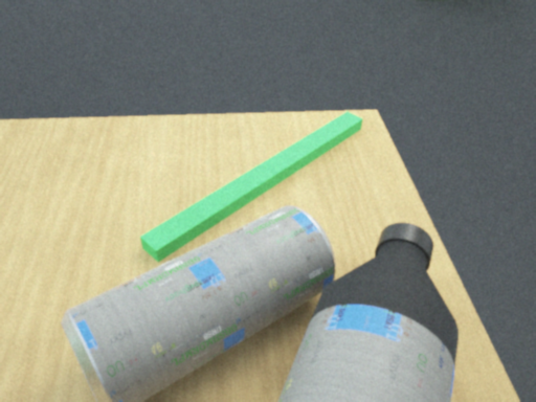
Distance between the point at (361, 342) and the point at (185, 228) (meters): 0.154 meters
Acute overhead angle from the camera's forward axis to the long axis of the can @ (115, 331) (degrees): 53°
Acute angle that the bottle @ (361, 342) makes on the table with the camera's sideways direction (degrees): 68°
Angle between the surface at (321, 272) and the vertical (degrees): 19°
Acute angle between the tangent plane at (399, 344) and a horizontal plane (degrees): 12°
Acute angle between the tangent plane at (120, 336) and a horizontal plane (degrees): 25°
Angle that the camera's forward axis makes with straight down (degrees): 48°
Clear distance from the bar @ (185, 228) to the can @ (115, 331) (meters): 0.035 meters
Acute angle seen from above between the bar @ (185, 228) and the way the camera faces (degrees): 43°
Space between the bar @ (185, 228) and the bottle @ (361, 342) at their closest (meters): 0.100 meters
